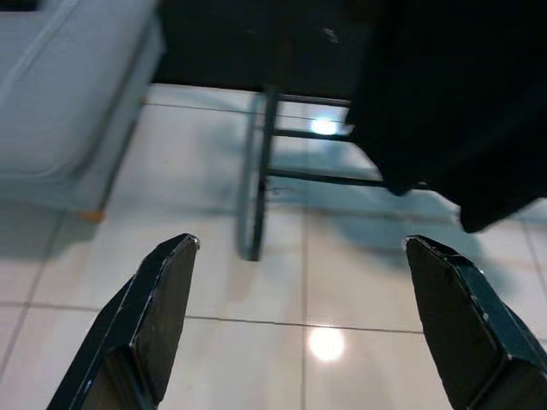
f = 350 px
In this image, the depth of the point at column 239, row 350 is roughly 71.9 cm.
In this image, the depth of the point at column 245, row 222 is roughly 85.5 cm.
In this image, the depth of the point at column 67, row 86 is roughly 53.4 cm.
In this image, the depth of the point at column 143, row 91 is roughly 76.4 cm.
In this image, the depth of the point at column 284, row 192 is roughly 90.1 cm.
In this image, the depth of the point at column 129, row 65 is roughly 63.0 cm.
